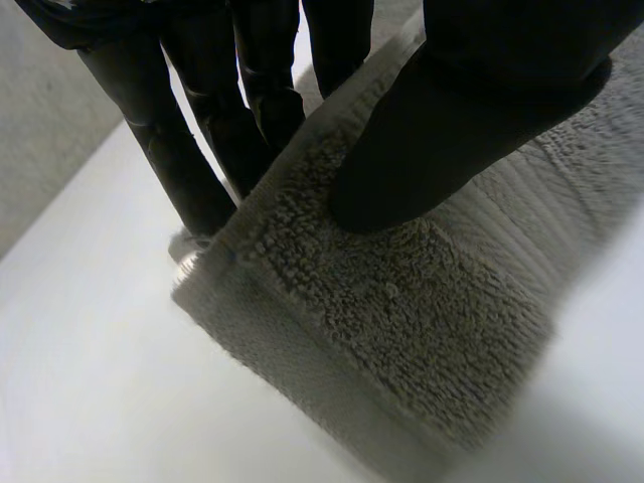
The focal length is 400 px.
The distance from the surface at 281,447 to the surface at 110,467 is 13.3 cm.
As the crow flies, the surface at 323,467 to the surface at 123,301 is 23.2 cm.
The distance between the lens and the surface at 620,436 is 15.6 cm.
